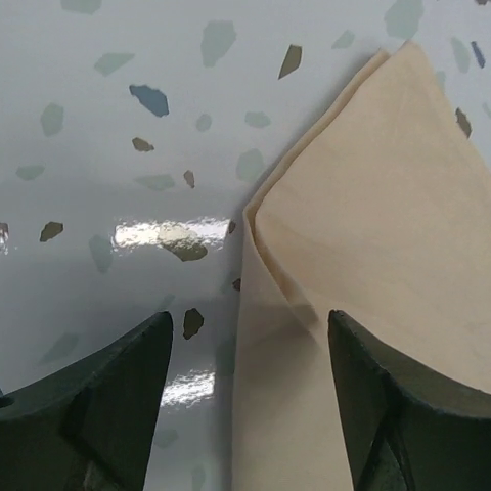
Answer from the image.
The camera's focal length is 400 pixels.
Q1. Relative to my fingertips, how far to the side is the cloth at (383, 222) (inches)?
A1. right by 2.6

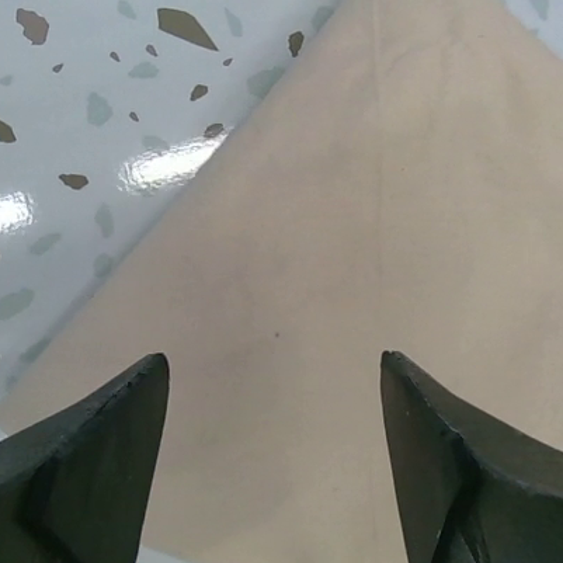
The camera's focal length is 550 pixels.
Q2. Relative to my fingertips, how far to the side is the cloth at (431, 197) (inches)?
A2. right by 2.6

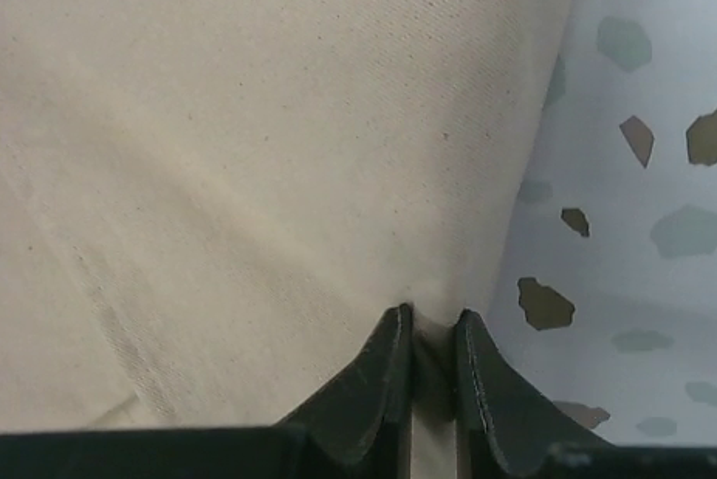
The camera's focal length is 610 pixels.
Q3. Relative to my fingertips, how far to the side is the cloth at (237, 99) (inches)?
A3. left by 2.4

